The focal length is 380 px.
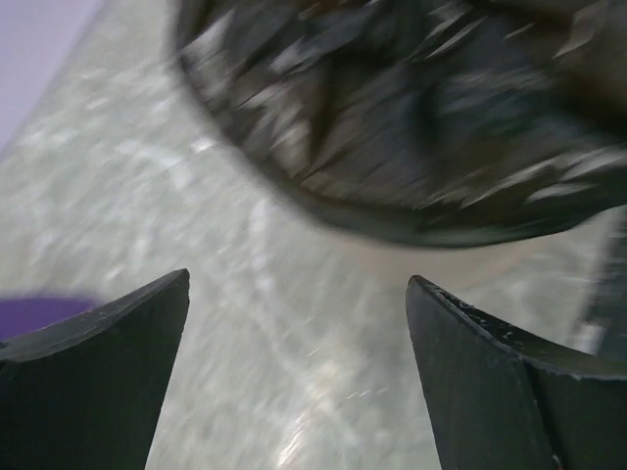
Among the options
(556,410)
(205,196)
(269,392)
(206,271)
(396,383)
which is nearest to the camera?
(556,410)

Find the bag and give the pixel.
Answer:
[421, 109]

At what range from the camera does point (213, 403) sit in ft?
1.181

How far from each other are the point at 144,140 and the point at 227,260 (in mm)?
206

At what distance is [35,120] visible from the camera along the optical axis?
1.771 feet

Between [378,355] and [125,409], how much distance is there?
0.268 metres

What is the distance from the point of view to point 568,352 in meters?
0.079

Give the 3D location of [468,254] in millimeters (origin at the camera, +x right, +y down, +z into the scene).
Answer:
(141, 15, 345)

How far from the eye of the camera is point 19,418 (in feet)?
0.210

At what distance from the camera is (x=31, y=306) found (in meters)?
0.348

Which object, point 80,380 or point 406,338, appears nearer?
point 80,380

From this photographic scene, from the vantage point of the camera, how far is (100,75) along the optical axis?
21.04 inches

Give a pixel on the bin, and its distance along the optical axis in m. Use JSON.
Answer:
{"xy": [460, 258], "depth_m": 0.345}

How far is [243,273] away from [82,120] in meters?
0.334

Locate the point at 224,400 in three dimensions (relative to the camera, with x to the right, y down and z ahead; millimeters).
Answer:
(-82, 154, 358)

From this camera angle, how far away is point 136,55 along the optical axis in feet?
1.735

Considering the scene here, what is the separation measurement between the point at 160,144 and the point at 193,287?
0.628 ft

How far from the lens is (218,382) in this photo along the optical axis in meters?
0.365

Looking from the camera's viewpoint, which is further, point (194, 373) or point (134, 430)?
point (194, 373)
